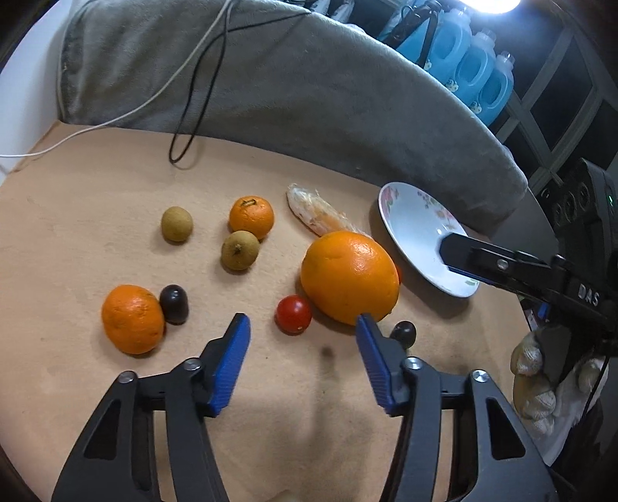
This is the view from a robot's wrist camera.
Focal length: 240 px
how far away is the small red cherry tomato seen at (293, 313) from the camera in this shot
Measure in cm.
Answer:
15.0 cm.
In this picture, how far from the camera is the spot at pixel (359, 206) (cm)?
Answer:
28.4 cm.
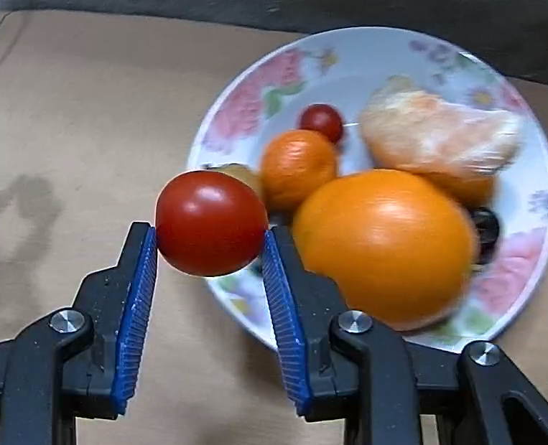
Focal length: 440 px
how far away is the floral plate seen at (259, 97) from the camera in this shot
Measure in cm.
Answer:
22.5 cm.
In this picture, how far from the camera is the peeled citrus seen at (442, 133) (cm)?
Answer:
15.8 cm.
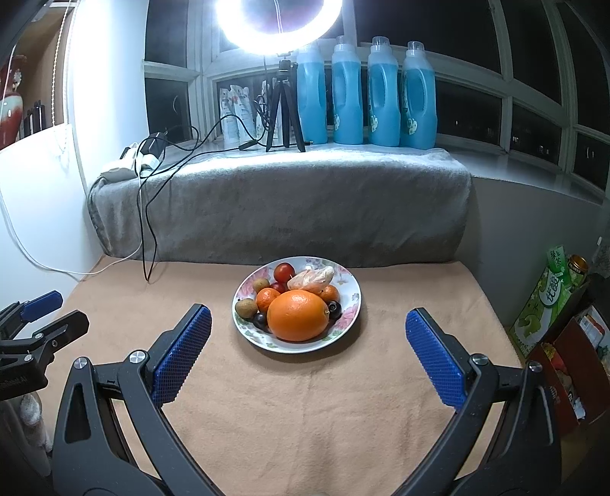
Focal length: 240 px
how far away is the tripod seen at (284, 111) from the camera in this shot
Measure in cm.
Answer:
45.0 cm.
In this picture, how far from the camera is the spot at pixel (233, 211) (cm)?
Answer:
37.8 cm.
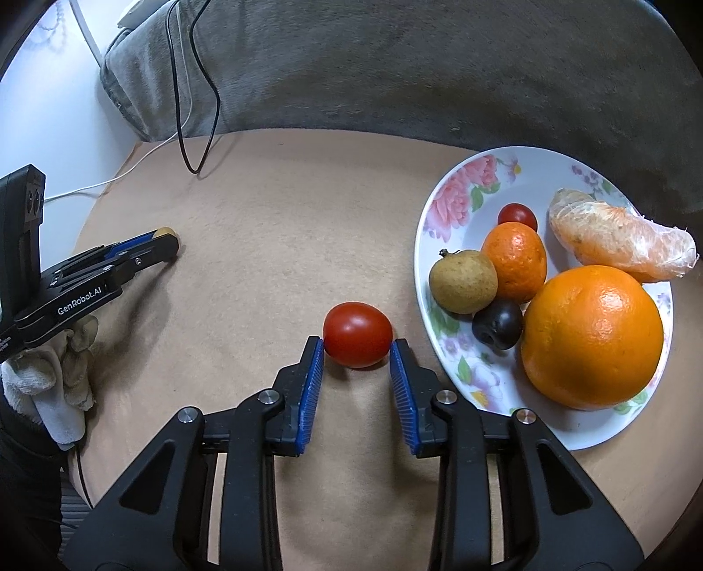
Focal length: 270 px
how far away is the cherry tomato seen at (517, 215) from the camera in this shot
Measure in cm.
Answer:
12.8 cm.
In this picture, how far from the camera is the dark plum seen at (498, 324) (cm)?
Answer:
10.0 cm.
